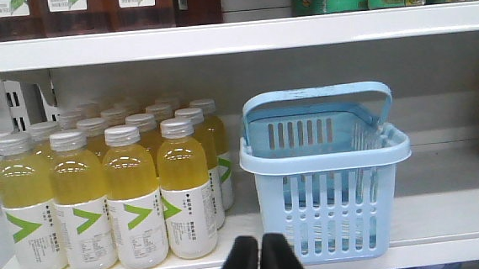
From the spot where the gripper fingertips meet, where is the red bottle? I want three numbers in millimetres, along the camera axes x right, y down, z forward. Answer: [-206, -201, 340]
